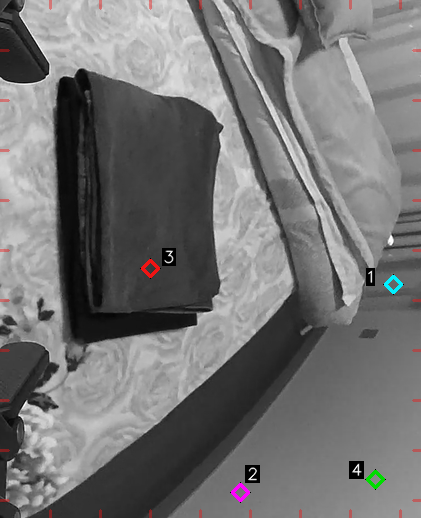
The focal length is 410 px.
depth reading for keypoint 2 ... 1.23 metres
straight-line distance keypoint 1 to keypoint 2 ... 1.17 metres
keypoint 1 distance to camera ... 1.84 metres
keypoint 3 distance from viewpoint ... 0.51 metres
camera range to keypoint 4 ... 1.07 metres
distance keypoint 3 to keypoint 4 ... 1.06 metres
